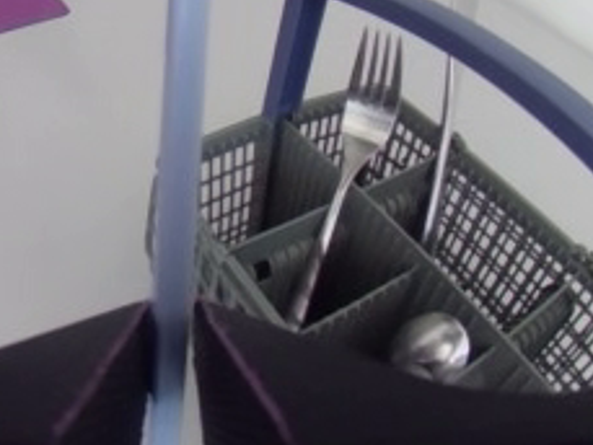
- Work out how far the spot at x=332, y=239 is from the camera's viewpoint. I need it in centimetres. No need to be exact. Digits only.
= 28
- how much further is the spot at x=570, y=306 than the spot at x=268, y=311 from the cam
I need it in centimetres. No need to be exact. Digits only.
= 5
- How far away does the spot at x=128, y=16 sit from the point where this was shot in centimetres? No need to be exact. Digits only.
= 60
